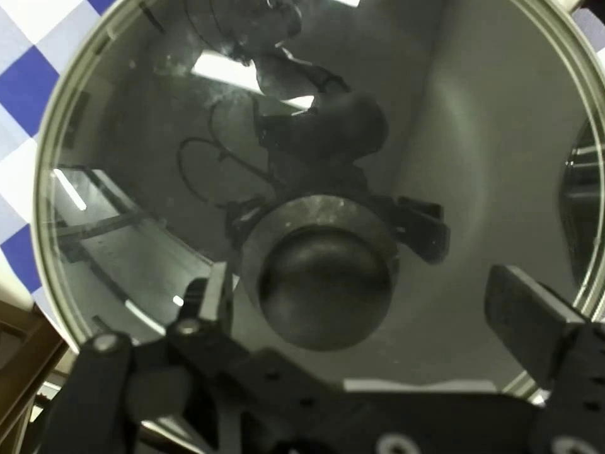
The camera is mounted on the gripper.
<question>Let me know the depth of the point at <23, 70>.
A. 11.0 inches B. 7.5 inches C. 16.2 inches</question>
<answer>A.</answer>
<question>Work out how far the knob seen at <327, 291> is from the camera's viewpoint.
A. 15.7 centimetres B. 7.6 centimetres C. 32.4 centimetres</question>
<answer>A.</answer>
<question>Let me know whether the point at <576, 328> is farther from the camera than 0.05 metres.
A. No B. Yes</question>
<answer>B.</answer>
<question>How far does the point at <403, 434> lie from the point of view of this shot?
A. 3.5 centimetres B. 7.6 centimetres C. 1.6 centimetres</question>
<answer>B.</answer>
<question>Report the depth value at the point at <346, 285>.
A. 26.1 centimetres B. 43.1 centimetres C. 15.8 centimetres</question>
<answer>C.</answer>
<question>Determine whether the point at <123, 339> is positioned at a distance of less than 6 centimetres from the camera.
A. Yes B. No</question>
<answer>B.</answer>
